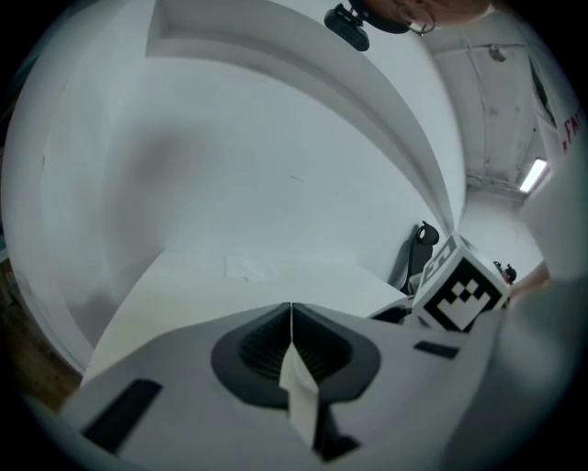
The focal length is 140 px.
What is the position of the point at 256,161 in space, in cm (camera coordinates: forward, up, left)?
(34.0, 20.0, 10.0)

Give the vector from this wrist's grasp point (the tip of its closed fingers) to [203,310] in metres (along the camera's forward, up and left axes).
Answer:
(0.082, -0.073, 0.160)

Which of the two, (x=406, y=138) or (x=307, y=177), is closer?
(x=307, y=177)

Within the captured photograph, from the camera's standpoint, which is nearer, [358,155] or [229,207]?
[229,207]

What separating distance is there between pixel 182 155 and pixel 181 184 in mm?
74

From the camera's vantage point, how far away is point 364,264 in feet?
2.282

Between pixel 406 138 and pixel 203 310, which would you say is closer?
pixel 203 310

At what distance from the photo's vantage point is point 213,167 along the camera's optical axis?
0.301m

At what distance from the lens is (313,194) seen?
1.453ft

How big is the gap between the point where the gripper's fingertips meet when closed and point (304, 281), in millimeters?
283

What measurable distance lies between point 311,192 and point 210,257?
1.200ft

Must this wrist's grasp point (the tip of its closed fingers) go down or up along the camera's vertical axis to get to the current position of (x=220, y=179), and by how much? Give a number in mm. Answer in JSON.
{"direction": "up", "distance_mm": 197}

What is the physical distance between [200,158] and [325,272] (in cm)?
50.5

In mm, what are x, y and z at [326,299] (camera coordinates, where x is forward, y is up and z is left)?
(322, -159, -81)

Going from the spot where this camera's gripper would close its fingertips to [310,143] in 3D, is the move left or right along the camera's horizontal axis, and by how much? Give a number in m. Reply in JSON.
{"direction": "right", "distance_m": 0.041}

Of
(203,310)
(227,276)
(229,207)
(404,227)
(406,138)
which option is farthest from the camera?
(404,227)

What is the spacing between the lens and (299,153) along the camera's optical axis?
38.0 centimetres

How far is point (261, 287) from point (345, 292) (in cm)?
24.1

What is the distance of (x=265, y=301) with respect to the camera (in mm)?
265

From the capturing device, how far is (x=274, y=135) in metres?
0.335

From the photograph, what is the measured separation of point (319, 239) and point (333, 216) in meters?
0.103

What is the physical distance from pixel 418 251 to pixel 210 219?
1.227 m

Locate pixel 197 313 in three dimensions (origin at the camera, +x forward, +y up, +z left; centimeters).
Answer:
(18.2, -12.7, 15.9)

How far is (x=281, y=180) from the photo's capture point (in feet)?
1.264

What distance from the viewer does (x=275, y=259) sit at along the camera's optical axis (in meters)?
0.458

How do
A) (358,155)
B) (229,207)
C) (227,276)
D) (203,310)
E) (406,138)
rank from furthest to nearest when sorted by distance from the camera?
(406,138)
(358,155)
(229,207)
(227,276)
(203,310)

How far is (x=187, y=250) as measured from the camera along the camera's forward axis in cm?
33.2
